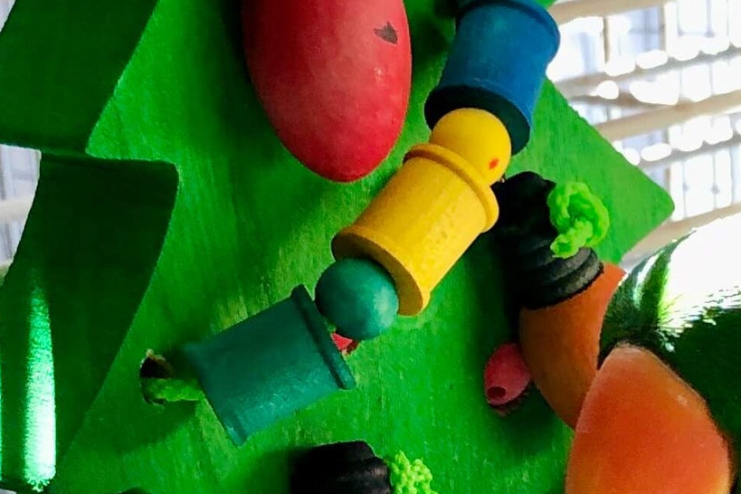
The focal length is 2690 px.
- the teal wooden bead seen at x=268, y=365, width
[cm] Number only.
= 2.0
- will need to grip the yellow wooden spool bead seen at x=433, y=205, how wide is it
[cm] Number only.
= 1.6
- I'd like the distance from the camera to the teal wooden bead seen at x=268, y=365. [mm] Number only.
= 394
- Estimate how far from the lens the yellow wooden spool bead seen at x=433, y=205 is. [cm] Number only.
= 40.4
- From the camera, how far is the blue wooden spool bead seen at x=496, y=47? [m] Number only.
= 0.423
